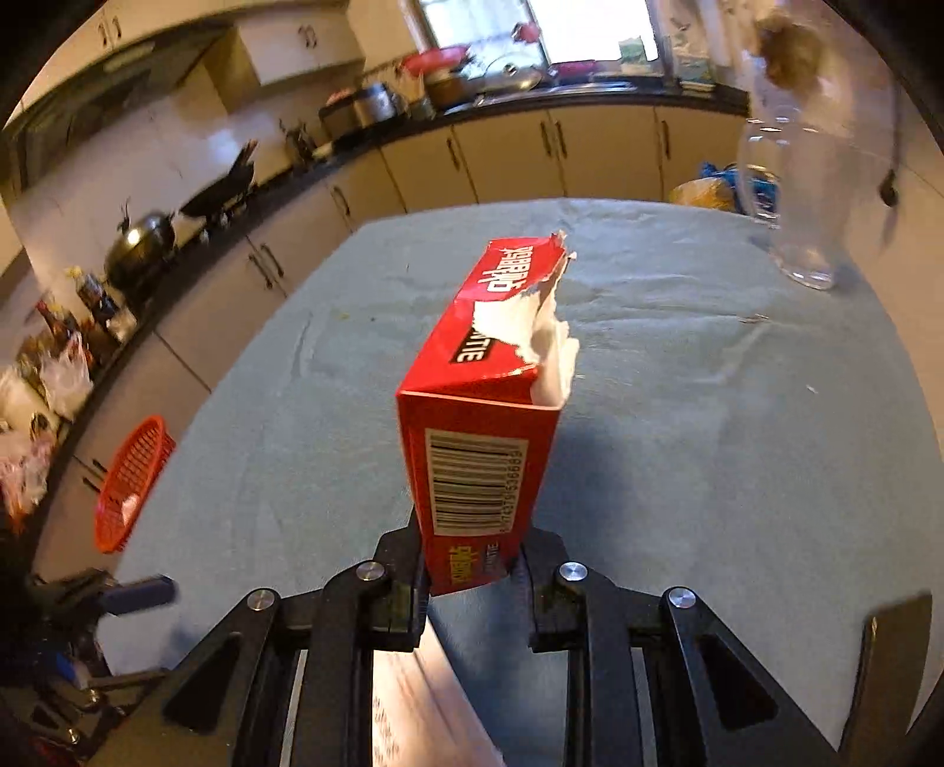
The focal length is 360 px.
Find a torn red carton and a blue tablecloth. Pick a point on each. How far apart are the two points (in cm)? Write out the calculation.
Torn red carton: pixel (484, 407), depth ≈ 5.5 cm
Blue tablecloth: pixel (708, 413), depth ≈ 17.6 cm
Difference across the image ≈ 13.9 cm
Depth difference = 17.6 - 5.5 = 12.1 cm
Straight-line distance = √(difference across the image² + depth difference²) = √(13.9² + 12.1²) = 18.4 cm
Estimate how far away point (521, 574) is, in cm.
8.0
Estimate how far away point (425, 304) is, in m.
0.317
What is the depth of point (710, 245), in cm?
27.0
